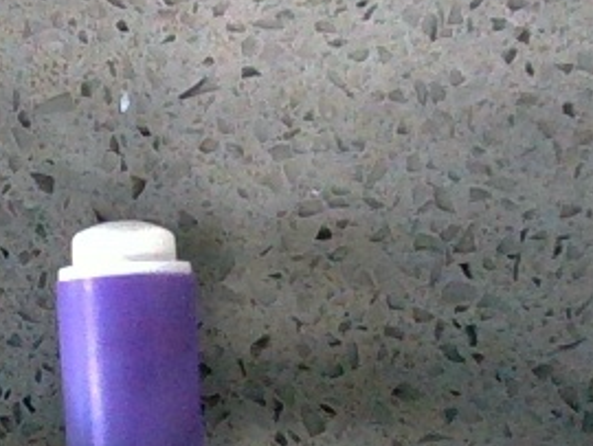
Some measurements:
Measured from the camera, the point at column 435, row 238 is 10.7 cm away.
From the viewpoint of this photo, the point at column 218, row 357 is 10.2 cm away.
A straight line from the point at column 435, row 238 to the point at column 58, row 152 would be 4.6 cm long.
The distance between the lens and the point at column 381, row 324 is 10.5 cm.
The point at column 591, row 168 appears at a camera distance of 11.0 cm.
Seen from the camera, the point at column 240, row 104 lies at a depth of 10.7 cm.
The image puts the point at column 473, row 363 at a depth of 10.6 cm.
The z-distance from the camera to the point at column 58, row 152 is 10.3 cm.
